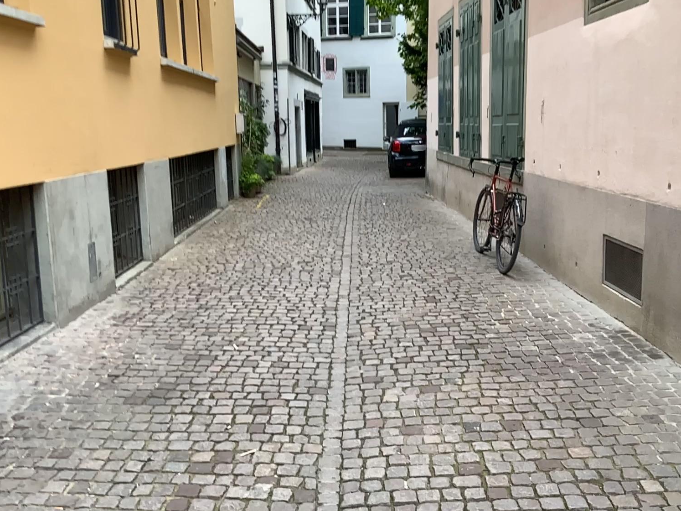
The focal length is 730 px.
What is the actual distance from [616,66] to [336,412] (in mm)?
3027

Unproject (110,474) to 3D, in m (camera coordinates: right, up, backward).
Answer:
(-0.97, -0.92, -3.12)

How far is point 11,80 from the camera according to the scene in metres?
4.54

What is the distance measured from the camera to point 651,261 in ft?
14.6

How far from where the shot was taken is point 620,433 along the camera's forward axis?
333 centimetres

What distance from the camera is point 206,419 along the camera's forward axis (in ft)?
12.1

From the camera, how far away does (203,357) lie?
463cm

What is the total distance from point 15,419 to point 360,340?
2.16 m

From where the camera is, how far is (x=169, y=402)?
390cm

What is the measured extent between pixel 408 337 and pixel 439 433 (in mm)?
1510

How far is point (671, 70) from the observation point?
4.12 m

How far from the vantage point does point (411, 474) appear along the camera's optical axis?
3.09 m

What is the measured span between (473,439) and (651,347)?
1694 millimetres

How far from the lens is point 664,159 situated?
424cm

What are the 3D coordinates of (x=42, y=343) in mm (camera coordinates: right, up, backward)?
(-2031, -604, -5039)

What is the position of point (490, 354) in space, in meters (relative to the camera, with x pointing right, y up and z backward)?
(0.93, -0.61, -4.51)
